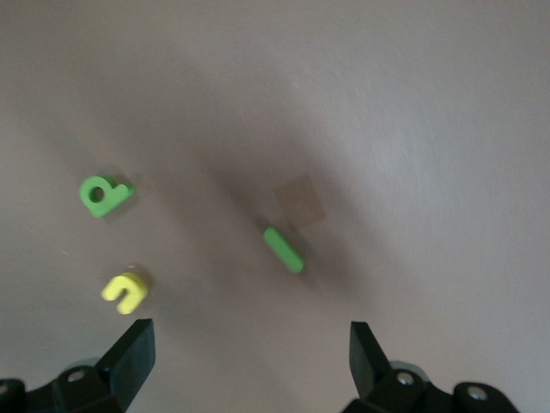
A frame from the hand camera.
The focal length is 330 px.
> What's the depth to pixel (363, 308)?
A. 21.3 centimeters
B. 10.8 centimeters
A
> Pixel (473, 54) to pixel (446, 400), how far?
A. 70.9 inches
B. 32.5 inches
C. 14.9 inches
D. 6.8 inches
D
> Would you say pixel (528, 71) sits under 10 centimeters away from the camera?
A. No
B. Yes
A
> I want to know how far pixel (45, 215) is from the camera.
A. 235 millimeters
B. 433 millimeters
A
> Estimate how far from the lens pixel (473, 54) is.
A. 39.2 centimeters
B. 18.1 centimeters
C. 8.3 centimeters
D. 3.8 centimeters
B
